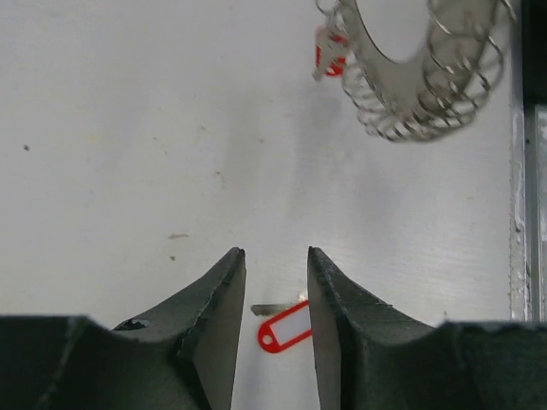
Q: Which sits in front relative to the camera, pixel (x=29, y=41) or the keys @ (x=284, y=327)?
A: the keys @ (x=284, y=327)
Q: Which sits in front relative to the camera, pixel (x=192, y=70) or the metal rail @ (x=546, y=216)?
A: the metal rail @ (x=546, y=216)
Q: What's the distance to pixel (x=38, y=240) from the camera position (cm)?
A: 29 centimetres
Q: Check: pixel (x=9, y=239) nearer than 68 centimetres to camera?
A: yep
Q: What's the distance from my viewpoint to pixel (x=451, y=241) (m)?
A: 0.25 metres
